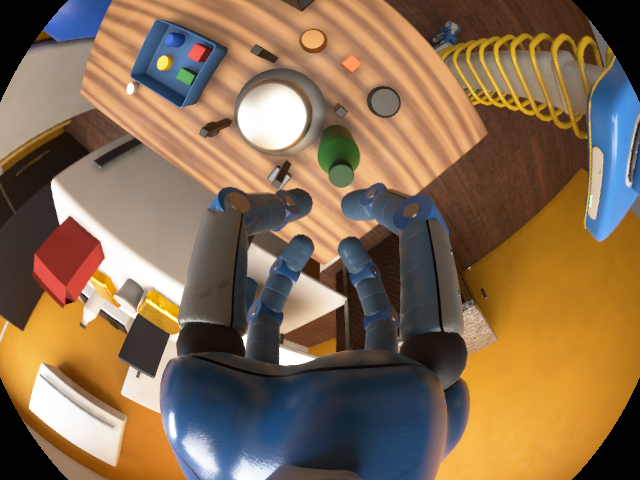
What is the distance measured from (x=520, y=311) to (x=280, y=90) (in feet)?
7.247

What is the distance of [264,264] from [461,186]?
4.821 ft

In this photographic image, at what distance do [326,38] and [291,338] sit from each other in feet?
11.158

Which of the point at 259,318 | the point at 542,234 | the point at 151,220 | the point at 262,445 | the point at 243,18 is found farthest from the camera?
the point at 542,234

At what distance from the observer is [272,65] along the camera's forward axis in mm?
306

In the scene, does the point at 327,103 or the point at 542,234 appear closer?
the point at 327,103

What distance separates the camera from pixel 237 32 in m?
0.249

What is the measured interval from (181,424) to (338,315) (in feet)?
5.447

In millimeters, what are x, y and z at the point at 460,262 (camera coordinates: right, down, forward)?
(1447, 232, 1819)

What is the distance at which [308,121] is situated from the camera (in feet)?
1.061

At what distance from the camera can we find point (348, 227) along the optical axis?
55.9cm

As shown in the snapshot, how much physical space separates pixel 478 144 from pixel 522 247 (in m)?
1.216

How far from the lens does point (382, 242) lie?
1.648m

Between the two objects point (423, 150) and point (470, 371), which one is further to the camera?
point (470, 371)

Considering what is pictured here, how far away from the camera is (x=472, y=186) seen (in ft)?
4.233

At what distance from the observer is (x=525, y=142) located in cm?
96.0

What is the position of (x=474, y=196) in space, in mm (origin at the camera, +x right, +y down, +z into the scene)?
(1239, -349, 1342)

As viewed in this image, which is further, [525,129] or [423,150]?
[525,129]

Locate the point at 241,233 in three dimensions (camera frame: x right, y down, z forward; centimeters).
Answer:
(-2.6, -0.2, 6.6)

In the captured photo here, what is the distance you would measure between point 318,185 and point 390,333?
1.382 feet

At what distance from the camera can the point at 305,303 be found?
1.042 metres

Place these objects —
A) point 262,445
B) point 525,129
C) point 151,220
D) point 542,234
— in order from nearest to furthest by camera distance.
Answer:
point 262,445 < point 151,220 < point 525,129 < point 542,234

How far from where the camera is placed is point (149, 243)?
0.459m
